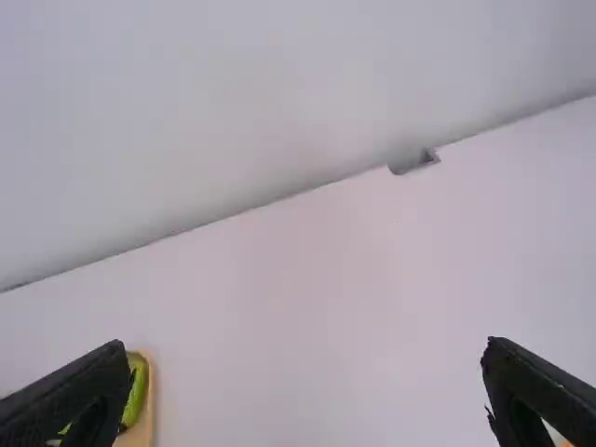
distance from the surface at [270, 412] to the surface at [217, 352] is roughly 83 mm
distance from the surface at [73, 66] to the surface at [50, 28] is roughly 35 mm
distance from the surface at [100, 409] to the surface at [60, 134] is roughly 418 mm
Seen from the camera, the surface at [4, 161] lies at a depth of 406 mm.
The scene depth at the surface at [100, 409] is 82 mm.
Between the surface at [73, 66] and the surface at [270, 412], the object deeper in the scene is the surface at [73, 66].
